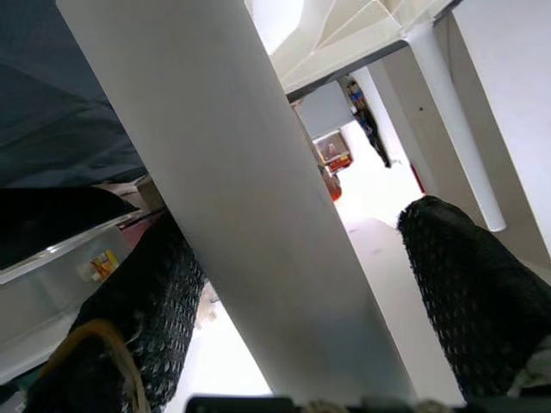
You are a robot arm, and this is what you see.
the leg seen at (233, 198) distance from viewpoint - 7 cm
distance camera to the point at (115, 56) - 7 cm
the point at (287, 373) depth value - 8 cm
